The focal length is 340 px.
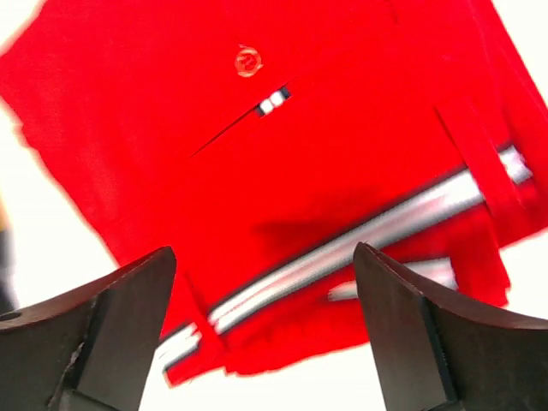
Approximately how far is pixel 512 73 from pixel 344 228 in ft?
0.33

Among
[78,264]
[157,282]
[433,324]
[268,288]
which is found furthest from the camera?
[78,264]

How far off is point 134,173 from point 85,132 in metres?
0.05

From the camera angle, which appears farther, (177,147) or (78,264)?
(78,264)

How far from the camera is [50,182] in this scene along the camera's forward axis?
278mm

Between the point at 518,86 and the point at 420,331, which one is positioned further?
the point at 518,86

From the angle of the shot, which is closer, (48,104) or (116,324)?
(116,324)

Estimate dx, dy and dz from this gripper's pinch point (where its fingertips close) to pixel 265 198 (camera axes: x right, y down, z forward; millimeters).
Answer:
(0, -25, 40)

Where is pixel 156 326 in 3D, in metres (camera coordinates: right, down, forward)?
(-0.045, 0.045, 0.127)

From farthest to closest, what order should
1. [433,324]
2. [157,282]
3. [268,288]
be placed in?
[268,288] → [157,282] → [433,324]

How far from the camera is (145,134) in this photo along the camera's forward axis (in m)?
0.21

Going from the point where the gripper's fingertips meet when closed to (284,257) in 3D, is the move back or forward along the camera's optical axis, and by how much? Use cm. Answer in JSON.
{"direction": "forward", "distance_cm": 4.5}

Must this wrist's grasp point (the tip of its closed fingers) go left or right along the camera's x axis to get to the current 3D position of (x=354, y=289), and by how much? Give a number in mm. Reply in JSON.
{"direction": "right", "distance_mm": 48}

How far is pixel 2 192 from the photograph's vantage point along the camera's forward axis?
11.72 inches

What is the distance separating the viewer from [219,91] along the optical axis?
0.18 meters

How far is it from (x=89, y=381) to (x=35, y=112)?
0.23 meters

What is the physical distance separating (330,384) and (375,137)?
171 millimetres

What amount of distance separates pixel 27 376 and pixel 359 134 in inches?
5.95

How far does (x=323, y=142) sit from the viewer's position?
0.563 feet

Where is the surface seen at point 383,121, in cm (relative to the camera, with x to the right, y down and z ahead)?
(5.1, -4.1, 16.1)

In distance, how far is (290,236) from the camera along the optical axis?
0.19 metres

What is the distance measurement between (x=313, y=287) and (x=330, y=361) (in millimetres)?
71

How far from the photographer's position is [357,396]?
0.23 meters

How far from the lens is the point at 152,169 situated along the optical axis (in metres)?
0.21

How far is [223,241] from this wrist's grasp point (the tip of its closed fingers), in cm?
6.1

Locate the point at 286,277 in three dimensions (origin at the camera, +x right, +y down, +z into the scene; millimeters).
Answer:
(6, 40, 196)

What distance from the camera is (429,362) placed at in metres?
0.08
